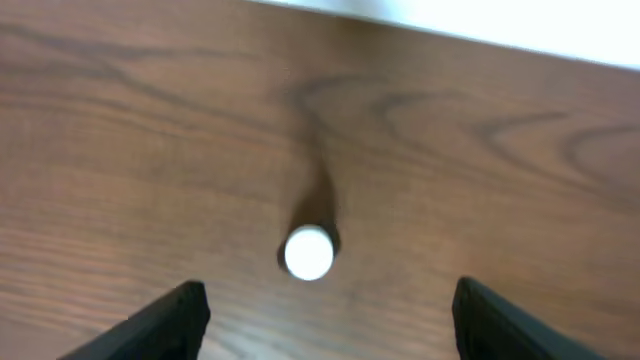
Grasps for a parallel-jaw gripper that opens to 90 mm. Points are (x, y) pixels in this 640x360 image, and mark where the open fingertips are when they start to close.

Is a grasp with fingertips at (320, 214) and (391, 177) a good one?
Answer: No

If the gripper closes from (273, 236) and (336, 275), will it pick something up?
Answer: Yes

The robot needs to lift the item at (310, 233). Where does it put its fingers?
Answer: [[273, 250], [345, 251]]

